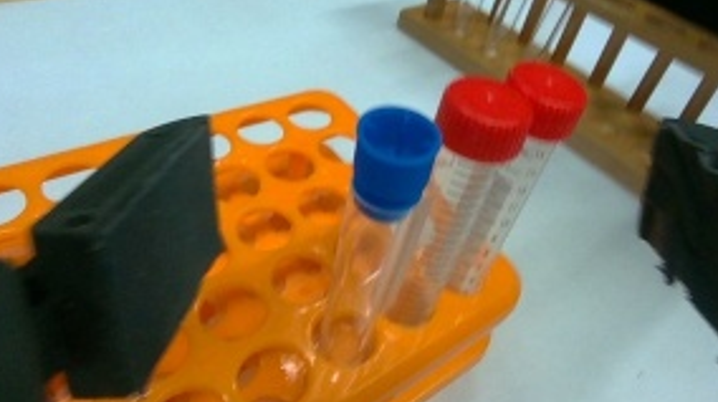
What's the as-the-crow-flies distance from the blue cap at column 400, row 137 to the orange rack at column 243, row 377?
They're about 81 millimeters apart.
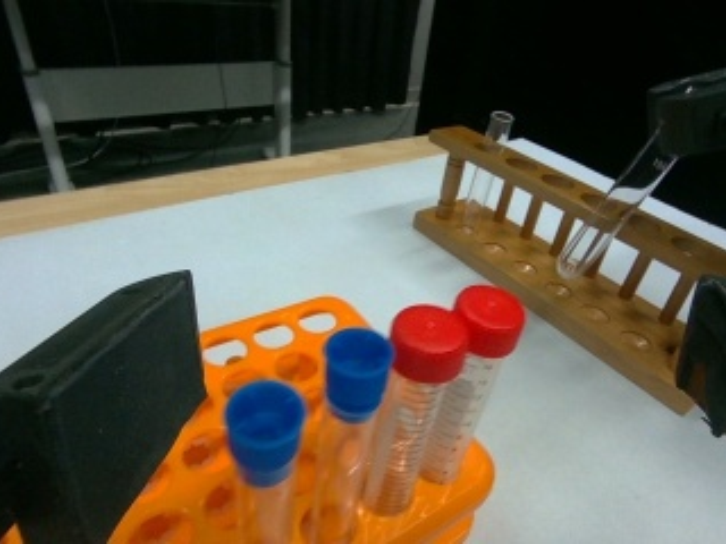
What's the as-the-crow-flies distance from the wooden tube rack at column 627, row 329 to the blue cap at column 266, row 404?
They're about 279 millimeters apart.
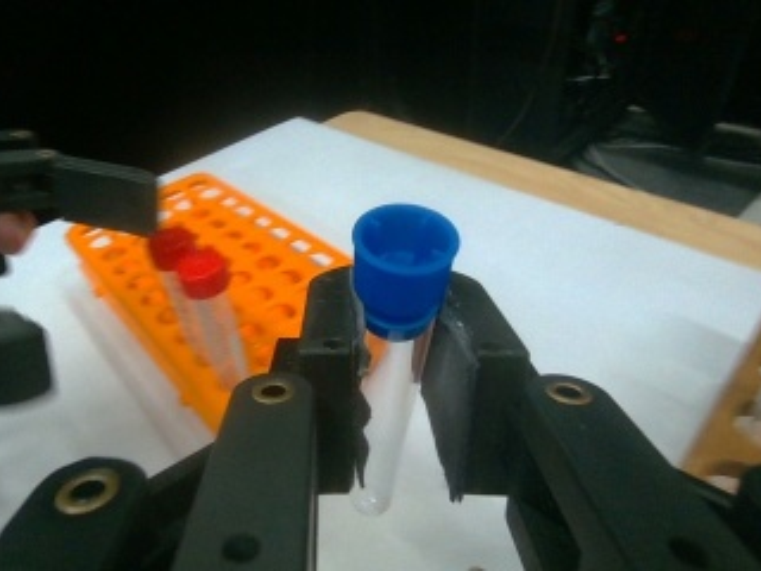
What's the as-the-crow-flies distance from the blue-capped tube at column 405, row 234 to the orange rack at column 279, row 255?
They're about 261 millimeters apart.
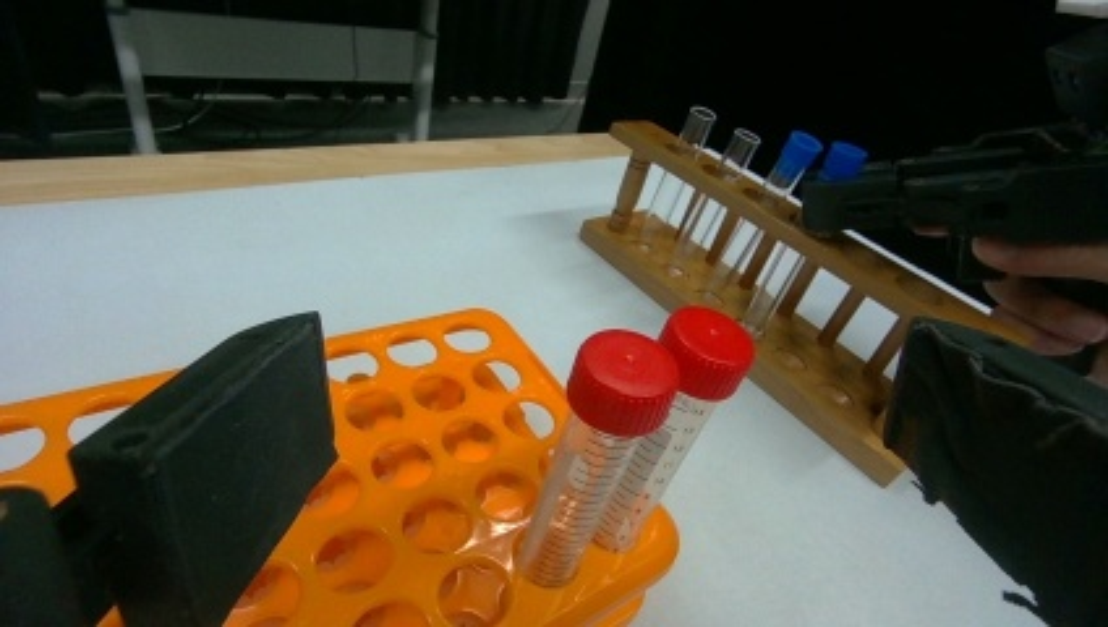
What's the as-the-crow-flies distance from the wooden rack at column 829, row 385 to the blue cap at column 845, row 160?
They're about 120 millimeters apart.
